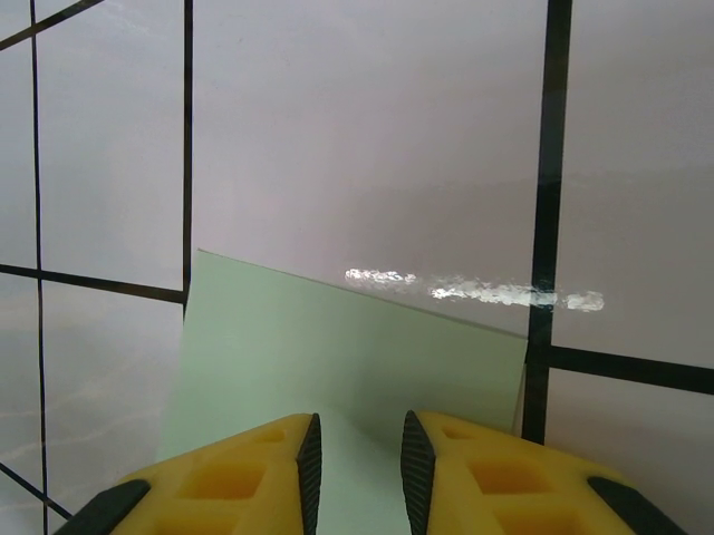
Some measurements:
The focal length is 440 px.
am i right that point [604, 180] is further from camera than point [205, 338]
No.
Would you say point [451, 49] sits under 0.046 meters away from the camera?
No.
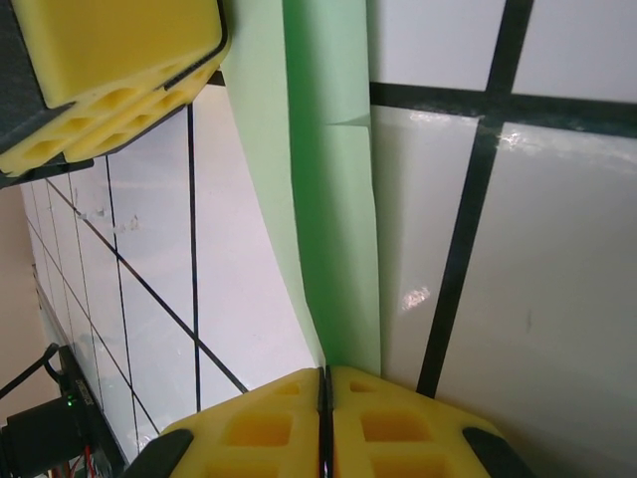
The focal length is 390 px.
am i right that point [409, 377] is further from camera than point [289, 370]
No.
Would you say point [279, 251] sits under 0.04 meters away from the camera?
No.
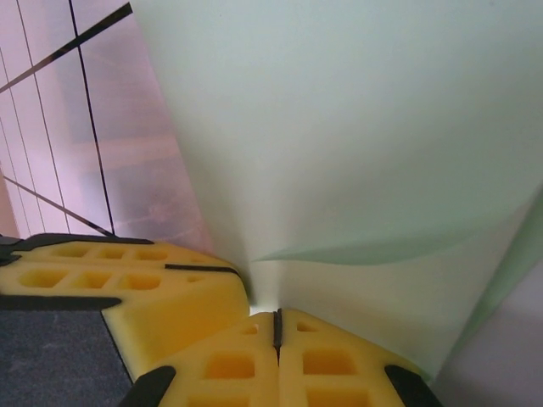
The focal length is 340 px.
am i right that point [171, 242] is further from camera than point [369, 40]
Yes.
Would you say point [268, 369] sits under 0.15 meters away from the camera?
Yes.
